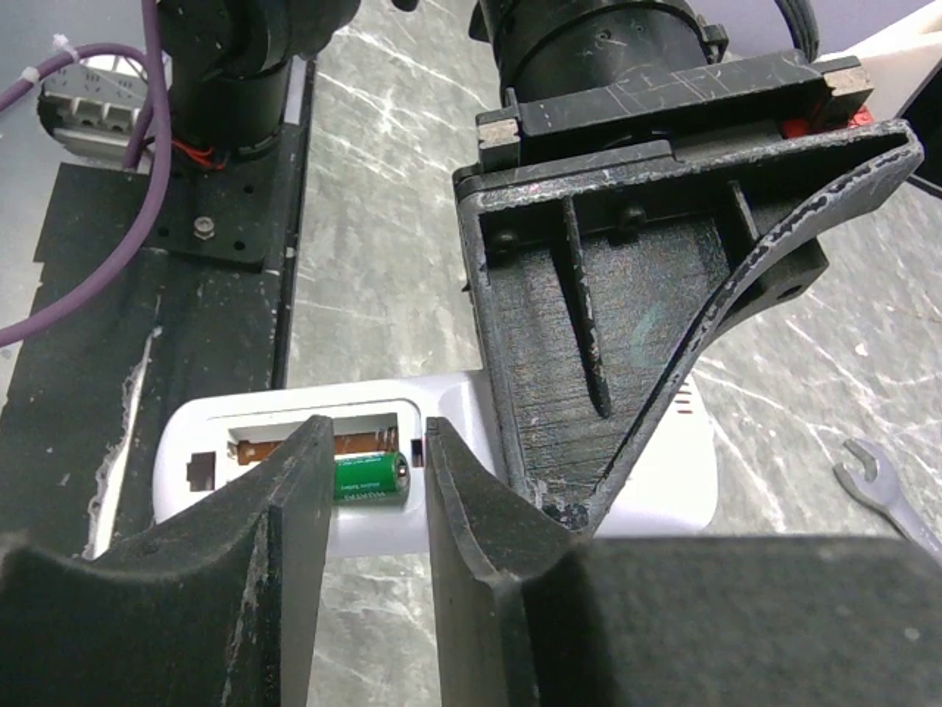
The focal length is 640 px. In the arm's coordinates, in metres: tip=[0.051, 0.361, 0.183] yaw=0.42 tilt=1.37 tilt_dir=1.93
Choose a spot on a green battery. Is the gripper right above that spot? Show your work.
Green battery: at (373, 477)
Spot straight below the gripper: (365, 445)
Error right in the picture ≈ 0.001 m
Error up in the picture ≈ -0.009 m
Picture right, in the arm's axes = (cos(yaw), sin(yaw)) = (cos(0.42), sin(0.42)) = (0.913, 0.408)
Picture up, in the arm's axes = (-sin(yaw), cos(yaw)) = (-0.408, 0.913)
Move = error right * picture right + error up * picture up = 0.001 * (0.913, 0.408) + (-0.009) * (-0.408, 0.913) = (0.005, -0.008) m
Goal = tip + move = (0.051, 0.361) + (0.005, -0.008) = (0.056, 0.353) m
Distance to move = sqrt(0.005^2 + (-0.008)^2) = 0.009 m
Lined up (within 0.02 m)? 0.009 < 0.02, so yes
